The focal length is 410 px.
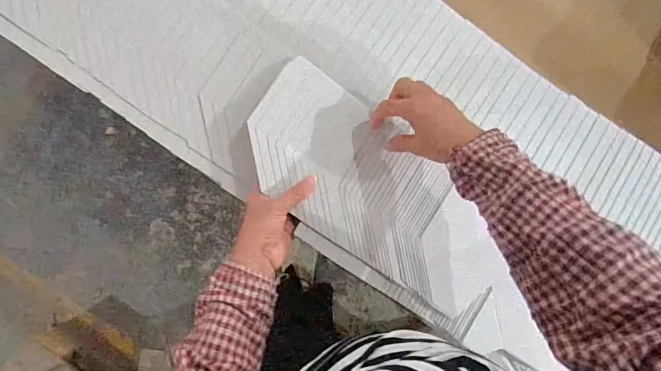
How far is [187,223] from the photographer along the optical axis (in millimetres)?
1295

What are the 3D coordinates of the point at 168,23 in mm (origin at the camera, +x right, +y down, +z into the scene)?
(-198, -198, 501)

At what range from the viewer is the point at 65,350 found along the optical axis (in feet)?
3.82

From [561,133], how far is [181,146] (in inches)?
20.40

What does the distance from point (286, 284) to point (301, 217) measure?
74.7 cm

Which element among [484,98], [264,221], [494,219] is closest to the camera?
[494,219]

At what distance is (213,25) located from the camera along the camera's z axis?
50.2 cm

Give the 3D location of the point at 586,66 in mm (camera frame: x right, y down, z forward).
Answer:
(377, -176, 606)

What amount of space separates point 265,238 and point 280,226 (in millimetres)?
23

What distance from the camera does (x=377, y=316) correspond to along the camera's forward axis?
129.2cm

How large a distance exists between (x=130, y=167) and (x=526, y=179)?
1.23 meters

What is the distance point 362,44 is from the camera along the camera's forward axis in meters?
0.55

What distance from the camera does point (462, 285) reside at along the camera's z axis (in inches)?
20.85

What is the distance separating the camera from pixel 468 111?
56.3cm

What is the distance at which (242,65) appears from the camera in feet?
1.66

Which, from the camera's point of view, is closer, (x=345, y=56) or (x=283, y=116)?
(x=283, y=116)

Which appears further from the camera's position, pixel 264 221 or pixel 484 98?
pixel 484 98

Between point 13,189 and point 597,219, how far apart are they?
155.7 cm

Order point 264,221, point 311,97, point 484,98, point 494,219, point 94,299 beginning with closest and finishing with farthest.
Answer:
1. point 494,219
2. point 264,221
3. point 311,97
4. point 484,98
5. point 94,299

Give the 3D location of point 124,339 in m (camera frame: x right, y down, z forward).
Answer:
(-0.611, 0.457, 1.221)

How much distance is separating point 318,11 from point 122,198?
40.33 inches

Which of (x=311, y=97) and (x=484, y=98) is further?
(x=484, y=98)

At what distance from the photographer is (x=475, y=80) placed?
0.57m
